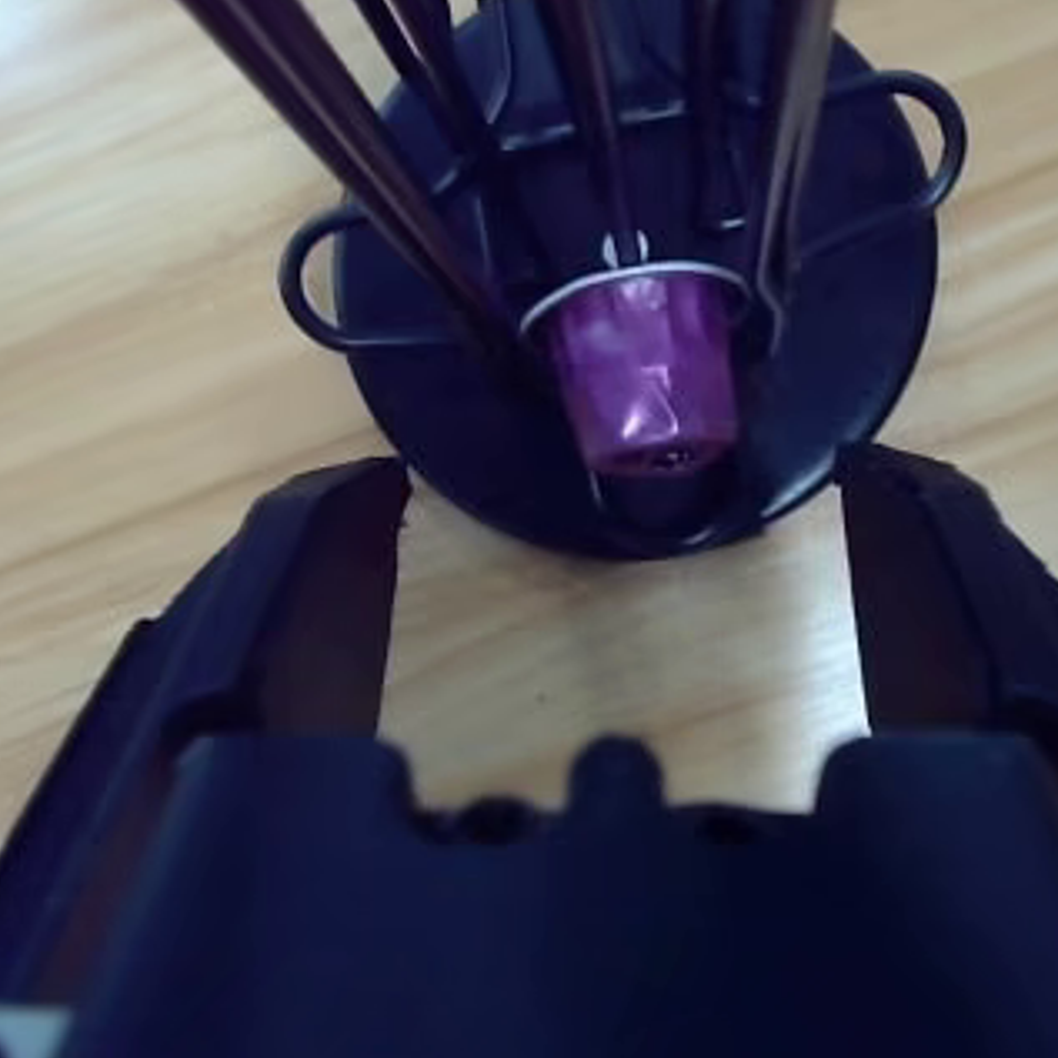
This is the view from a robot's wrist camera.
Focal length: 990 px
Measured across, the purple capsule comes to 0.027 m.
